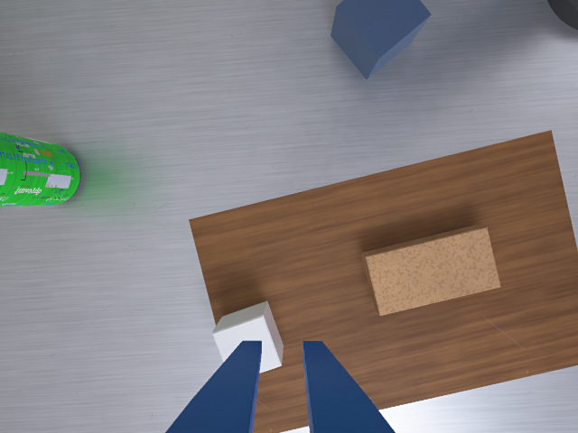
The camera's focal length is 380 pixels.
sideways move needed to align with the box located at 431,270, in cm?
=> right 11.9cm
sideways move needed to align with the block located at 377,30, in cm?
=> right 6.8cm
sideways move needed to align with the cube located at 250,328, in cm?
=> left 2.5cm
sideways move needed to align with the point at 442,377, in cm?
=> right 13.9cm
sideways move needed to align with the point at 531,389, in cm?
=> right 21.6cm
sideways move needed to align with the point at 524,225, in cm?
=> right 20.5cm
